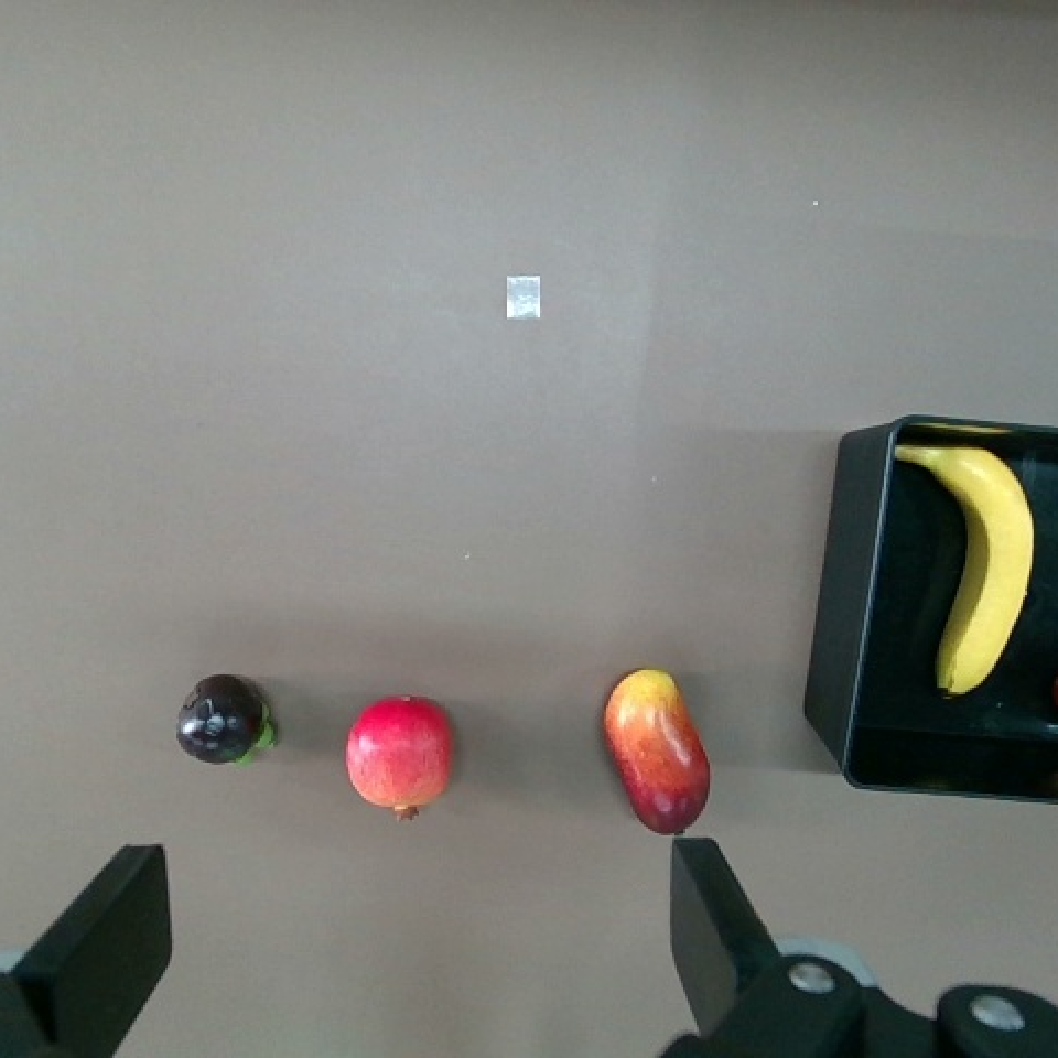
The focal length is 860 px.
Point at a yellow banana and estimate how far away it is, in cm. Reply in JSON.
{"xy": [988, 600], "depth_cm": 59.9}
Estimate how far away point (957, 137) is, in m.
0.592
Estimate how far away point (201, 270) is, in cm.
60.9
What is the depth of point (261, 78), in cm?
59.1
